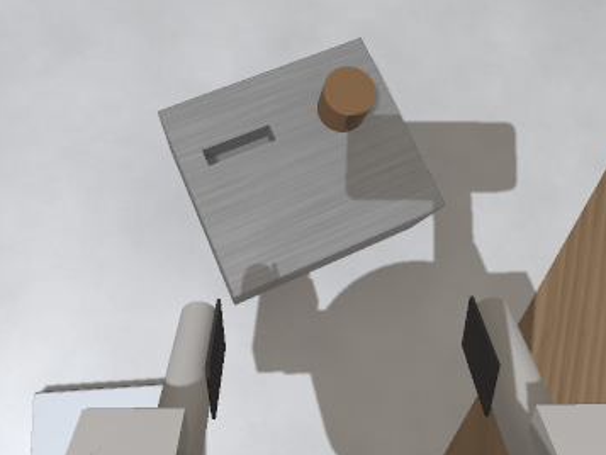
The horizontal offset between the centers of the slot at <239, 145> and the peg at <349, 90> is 41 millimetres.
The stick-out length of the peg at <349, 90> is 17 millimetres.
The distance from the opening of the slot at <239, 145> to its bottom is 13 millimetres.
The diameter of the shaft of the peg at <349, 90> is 19 millimetres.
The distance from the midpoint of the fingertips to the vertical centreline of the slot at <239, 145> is 70 millimetres.
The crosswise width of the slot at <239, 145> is 6 millimetres.
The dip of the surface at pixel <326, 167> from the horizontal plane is 0 deg.
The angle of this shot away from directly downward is 13 deg.
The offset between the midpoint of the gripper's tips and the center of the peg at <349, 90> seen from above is 81 millimetres.
